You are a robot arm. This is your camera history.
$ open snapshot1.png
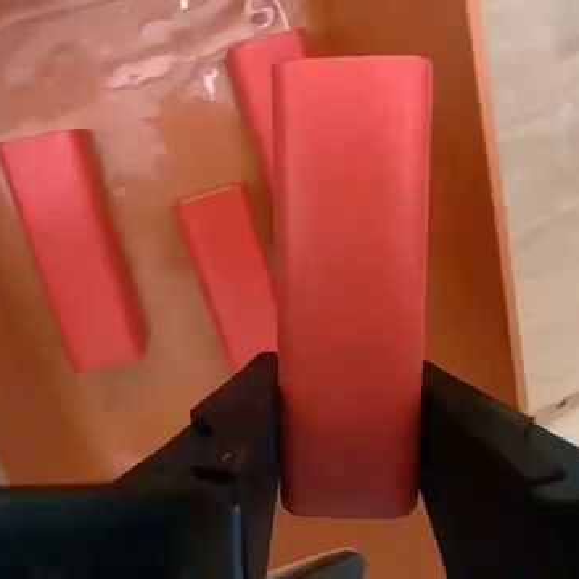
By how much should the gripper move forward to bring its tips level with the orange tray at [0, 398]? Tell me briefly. Roughly 0.028 m.
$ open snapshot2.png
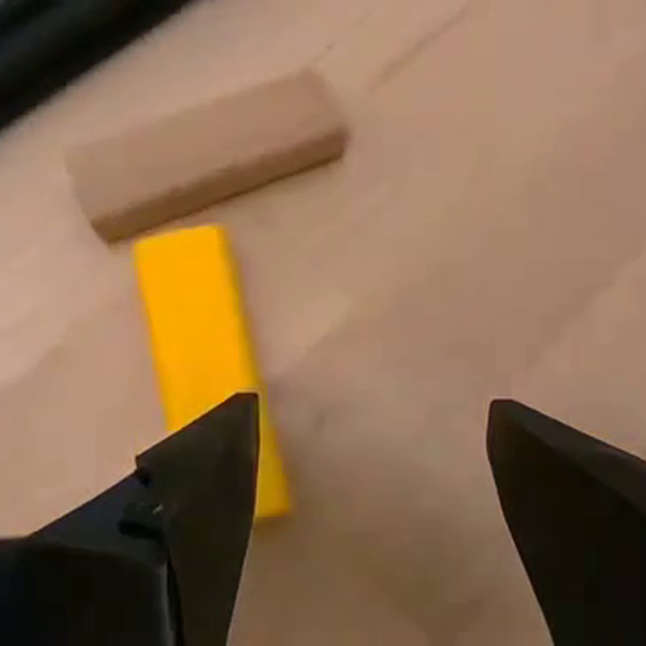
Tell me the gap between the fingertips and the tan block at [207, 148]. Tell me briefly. I estimate 0.091 m.
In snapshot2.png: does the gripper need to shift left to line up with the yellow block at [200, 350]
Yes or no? Yes
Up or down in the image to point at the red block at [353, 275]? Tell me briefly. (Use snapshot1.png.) Move the hand up.
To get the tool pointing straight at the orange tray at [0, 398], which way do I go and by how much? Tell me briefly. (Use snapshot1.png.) It needs 0.093 m to the left and 0.021 m down.
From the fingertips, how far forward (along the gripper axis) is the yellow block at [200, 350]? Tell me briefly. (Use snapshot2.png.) Roughly 0.033 m.
